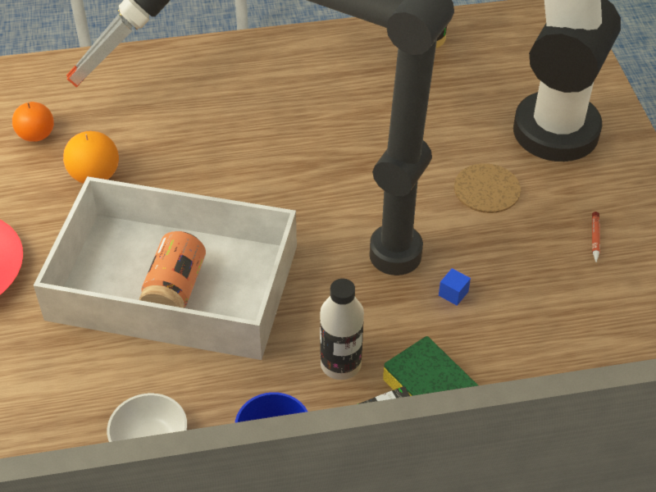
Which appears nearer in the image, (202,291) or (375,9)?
(375,9)

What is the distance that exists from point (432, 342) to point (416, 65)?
0.367 metres

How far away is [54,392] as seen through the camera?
1.434 metres

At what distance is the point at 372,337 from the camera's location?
1.493 meters

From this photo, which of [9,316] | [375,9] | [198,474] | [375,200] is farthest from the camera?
[375,200]

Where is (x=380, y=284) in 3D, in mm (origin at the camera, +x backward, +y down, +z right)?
(-1552, 52, 73)

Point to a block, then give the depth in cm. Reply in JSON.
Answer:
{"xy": [454, 286], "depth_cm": 151.1}

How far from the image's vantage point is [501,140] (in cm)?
173.8

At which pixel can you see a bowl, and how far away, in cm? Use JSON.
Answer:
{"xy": [146, 417], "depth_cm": 140.3}

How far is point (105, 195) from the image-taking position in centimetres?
159.2

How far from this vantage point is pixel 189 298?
1.530 metres

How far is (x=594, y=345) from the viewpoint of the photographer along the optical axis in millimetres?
1485

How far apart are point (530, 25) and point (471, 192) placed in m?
0.420

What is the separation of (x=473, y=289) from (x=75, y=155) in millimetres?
599

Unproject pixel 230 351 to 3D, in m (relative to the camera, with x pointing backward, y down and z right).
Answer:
(-1.468, 0.137, -0.126)

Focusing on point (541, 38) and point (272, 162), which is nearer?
point (541, 38)

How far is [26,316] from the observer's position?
1513 millimetres

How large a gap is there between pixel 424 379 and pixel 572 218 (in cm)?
38.5

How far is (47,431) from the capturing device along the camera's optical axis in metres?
1.396
